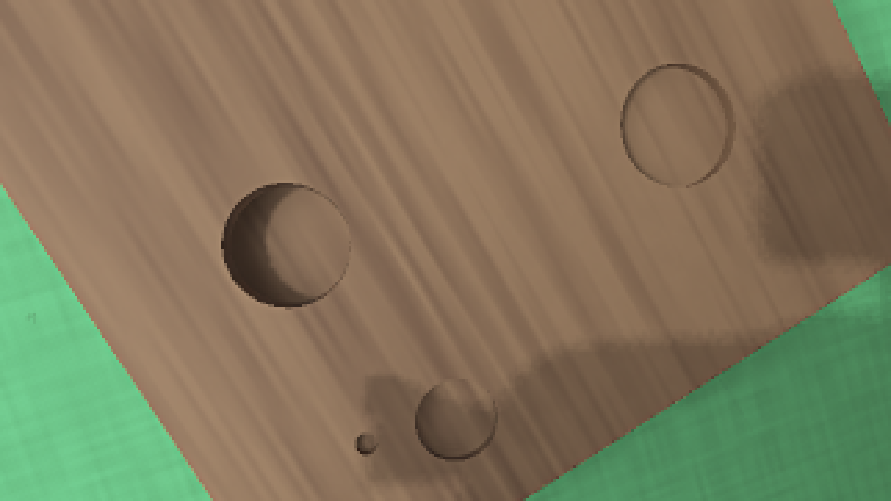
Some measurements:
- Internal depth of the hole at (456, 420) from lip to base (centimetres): 0.4 centimeters
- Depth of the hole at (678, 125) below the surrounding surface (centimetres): 0.5 centimeters
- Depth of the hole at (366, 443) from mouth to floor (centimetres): 0.3 centimeters
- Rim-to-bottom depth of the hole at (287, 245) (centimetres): 1.4 centimeters
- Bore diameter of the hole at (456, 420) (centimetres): 1.8 centimeters
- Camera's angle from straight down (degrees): 7 degrees
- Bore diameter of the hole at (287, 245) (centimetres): 2.6 centimeters
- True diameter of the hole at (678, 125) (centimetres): 2.8 centimeters
